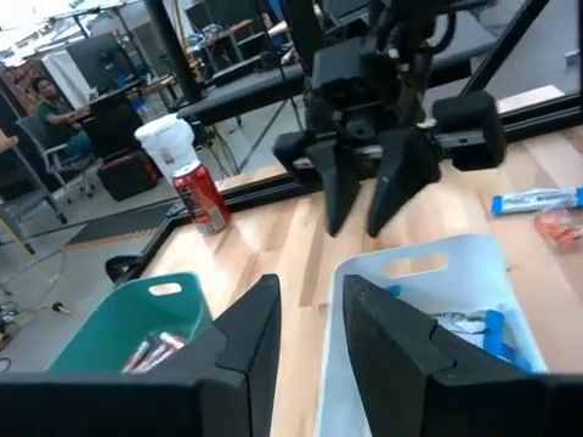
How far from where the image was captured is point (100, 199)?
14.792ft

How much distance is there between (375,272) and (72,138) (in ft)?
13.45

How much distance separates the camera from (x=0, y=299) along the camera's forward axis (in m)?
3.04

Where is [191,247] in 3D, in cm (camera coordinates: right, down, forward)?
(-17.8, 5.1, 69.0)

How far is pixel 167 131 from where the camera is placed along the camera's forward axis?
12.087 feet

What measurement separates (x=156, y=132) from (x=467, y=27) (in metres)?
3.17

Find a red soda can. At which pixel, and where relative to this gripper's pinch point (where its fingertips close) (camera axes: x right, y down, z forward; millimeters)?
(198,193), offset (-163, -62, 550)

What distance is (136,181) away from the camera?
13.472 feet

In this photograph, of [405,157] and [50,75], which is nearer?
[405,157]

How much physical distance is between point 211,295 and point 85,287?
2.69 metres

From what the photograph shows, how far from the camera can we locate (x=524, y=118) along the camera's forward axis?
614 mm

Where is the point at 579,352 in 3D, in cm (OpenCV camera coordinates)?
(21.6, 10.1, 30.0)

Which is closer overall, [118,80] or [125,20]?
[118,80]

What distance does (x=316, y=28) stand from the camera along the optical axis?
0.57 meters

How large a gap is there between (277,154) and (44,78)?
4855mm

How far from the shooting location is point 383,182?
0.29 metres

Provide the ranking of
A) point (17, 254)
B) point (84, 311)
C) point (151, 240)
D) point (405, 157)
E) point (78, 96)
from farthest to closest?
point (78, 96), point (17, 254), point (84, 311), point (151, 240), point (405, 157)

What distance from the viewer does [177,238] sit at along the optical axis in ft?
2.42
